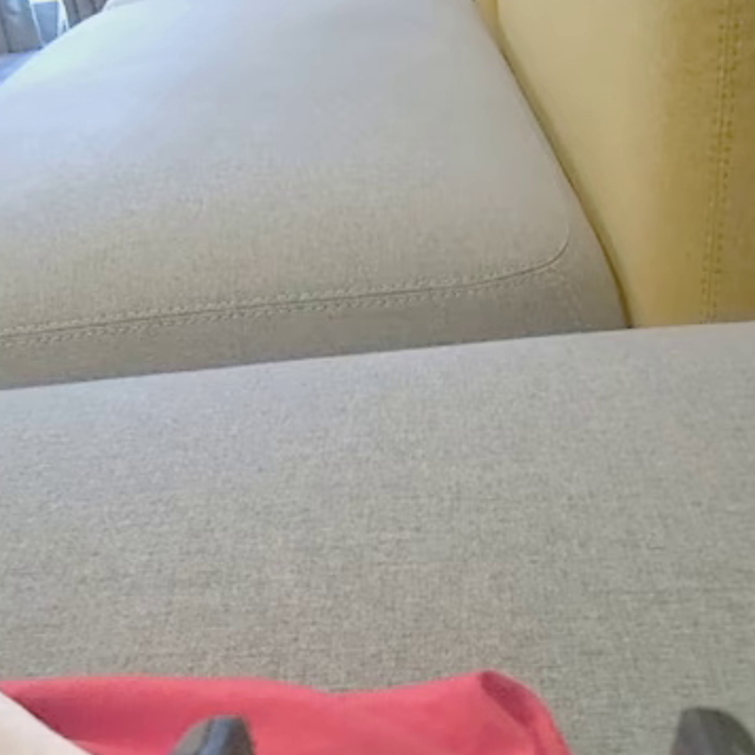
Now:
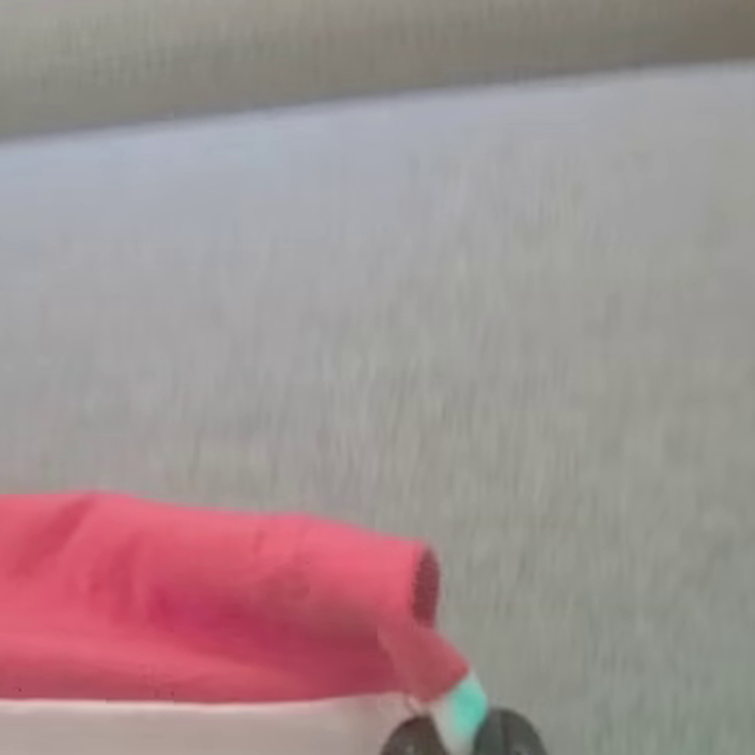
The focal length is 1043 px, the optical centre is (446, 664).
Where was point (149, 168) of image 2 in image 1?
[114, 410]
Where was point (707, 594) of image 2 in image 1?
[518, 669]
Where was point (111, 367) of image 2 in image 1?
[100, 546]
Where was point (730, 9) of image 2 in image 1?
[554, 290]
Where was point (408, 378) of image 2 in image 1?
[317, 546]
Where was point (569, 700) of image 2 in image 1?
hidden
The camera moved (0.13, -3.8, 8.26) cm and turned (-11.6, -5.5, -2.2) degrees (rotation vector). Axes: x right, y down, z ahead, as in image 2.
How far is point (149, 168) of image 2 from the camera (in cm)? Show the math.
In image 1: (114, 410)
Lens distortion: small
Without the rotation = (114, 410) rotated by (11.6, 5.5, 2.2) degrees = (216, 170)
Parallax in x = 216 - 149 = 67 px
Pixels from centre = 216 - 446 = -230 px
Depth = (focal length * move right - pixels from centre * move ahead) / parallax = (1043 * 0.13 - (-230) * 8.26) / 67 = (135.59 - (-1899.8)) / 67 = 2035.39 / 67 = 30.4 cm
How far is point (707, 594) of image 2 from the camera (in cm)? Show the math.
In image 1: (518, 669)
Lens distortion: small
Without the rotation = (518, 669) rotated by (11.6, 5.5, 2.2) degrees = (626, 459)
Parallax in y = 459 - 594 = -135 px
Pixels from centre = 459 - 664 = -205 px
Depth = (focal length * move down - pixels from centre * move ahead) / parallax = (1043 * (-3.8) - (-205) * 8.26) / (-135) = (-3963.4 - (-1693.3)) / (-135) = -2270.1 / (-135) = 16.8 cm
